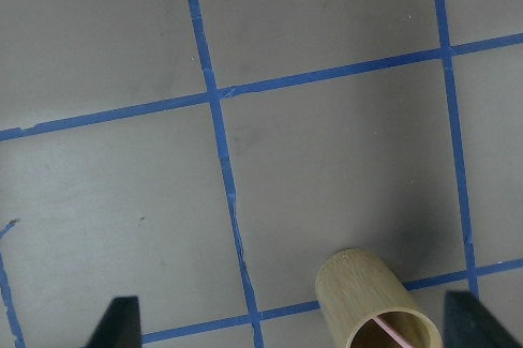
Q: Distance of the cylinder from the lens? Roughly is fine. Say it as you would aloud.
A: Forty-four centimetres.
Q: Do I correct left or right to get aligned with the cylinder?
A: Right.
